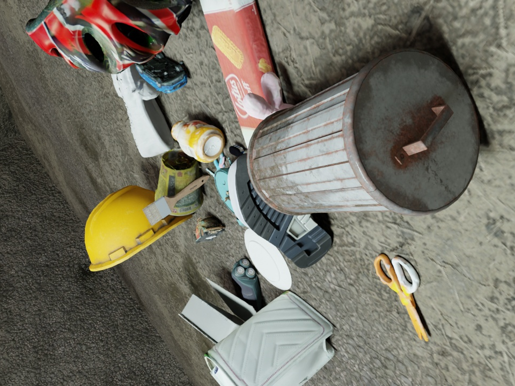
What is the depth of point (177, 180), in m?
0.92
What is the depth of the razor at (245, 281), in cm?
102.6
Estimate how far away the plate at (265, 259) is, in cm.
91.8
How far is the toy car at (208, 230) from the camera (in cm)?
104.5
